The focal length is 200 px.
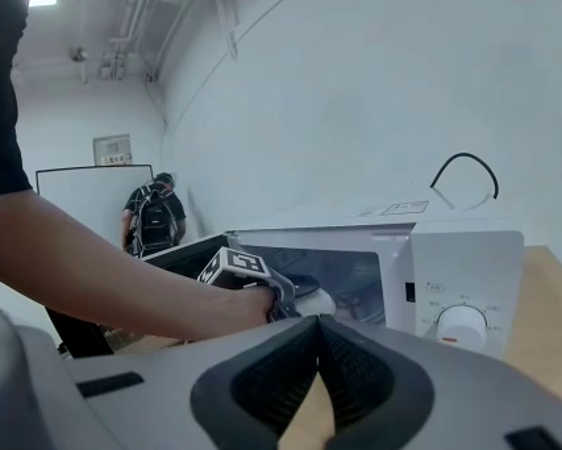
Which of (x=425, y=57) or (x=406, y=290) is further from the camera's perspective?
(x=425, y=57)

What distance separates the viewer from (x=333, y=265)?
21.71 inches

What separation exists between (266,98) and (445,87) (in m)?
0.821

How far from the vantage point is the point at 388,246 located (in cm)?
16.2

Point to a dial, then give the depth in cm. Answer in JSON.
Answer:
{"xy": [463, 329], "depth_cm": 9.2}

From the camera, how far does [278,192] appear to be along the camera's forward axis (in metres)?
1.052

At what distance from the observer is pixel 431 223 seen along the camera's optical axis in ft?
0.400

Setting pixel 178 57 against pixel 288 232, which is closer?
pixel 288 232

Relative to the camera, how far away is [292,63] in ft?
2.495

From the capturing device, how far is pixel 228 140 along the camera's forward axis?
1264 millimetres

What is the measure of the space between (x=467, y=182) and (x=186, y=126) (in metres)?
2.117

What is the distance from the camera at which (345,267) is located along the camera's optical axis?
20.54 inches

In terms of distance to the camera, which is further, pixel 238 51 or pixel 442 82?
pixel 238 51

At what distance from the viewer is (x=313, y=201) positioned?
89.8 cm

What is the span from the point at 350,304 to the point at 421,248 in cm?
29.8

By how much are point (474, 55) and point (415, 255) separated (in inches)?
28.21

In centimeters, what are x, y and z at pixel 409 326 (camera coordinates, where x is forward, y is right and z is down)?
(16.4, 12.7, 10.8)

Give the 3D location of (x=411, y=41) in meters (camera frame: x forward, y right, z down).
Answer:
(0.409, 0.396, -0.610)
